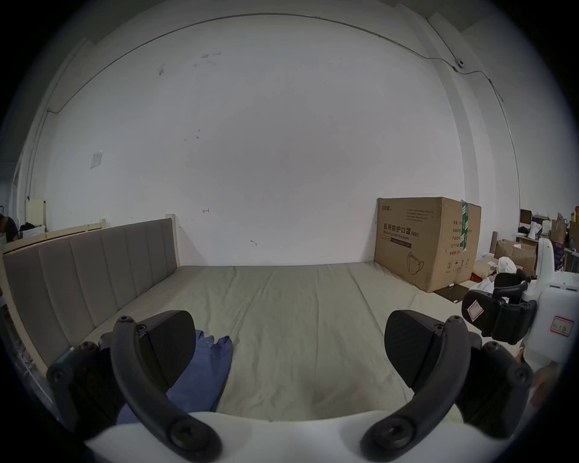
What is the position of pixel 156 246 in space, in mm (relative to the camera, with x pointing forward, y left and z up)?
(807, 778, -81)

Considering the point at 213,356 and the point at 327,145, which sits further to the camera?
the point at 327,145

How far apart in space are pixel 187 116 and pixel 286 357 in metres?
1.541

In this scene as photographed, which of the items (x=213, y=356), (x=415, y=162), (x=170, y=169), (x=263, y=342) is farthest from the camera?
(x=415, y=162)

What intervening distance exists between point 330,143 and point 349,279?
0.914 meters

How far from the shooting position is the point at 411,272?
0.815 meters

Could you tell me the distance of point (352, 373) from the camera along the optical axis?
0.315m

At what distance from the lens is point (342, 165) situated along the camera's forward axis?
3.685 ft

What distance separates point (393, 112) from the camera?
3.507ft

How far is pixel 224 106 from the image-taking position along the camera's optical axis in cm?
97.2

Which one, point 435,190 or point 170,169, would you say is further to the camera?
point 435,190

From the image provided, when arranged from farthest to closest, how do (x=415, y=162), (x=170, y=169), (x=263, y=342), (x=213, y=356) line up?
1. (x=415, y=162)
2. (x=170, y=169)
3. (x=263, y=342)
4. (x=213, y=356)

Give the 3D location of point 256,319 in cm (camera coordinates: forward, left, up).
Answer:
(56.6, 12.0, -31.8)

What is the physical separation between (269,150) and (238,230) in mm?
575

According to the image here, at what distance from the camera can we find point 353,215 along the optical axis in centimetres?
118.6

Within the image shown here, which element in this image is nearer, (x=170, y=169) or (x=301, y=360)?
(x=301, y=360)

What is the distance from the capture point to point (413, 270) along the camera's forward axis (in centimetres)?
80.1

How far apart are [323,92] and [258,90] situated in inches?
19.37

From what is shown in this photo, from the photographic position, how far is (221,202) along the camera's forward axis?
108.3 cm

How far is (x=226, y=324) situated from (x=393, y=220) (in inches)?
43.86

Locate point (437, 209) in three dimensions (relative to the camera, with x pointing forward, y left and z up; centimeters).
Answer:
(63.7, -72.5, 11.5)

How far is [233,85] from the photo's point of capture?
945 mm

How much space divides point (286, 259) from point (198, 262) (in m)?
0.638
